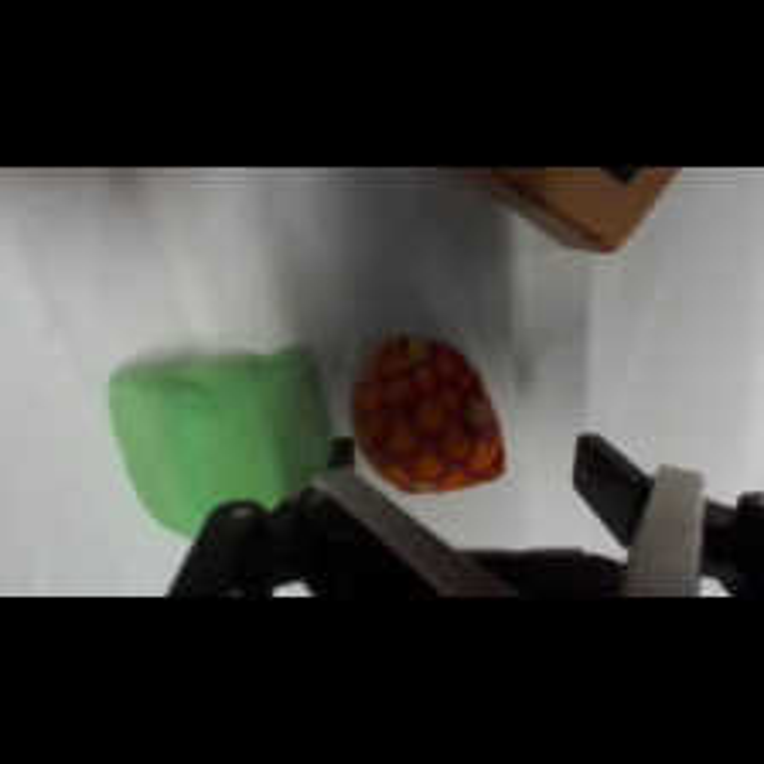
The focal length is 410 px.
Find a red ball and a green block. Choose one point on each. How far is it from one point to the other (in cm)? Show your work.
Red ball: pixel (428, 414), depth ≈ 16.6 cm
Green block: pixel (213, 434), depth ≈ 16.9 cm
Difference across the image ≈ 8.8 cm
Depth difference = 16.9 - 16.6 = 0.3 cm
Straight-line distance = √(difference across the image² + depth difference²) = √(8.8² + 0.3²) = 8.8 cm
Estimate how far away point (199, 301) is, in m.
0.190
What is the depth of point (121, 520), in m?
0.231
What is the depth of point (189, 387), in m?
0.169
